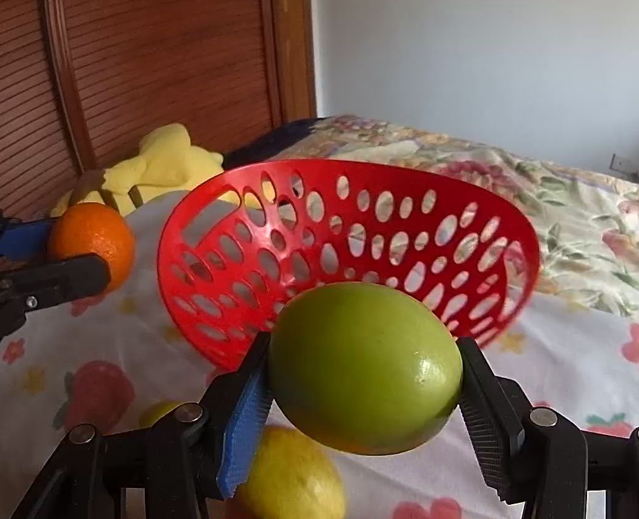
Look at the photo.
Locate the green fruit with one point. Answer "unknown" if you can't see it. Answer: (x=366, y=368)
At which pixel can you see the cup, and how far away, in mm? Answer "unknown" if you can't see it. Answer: unknown
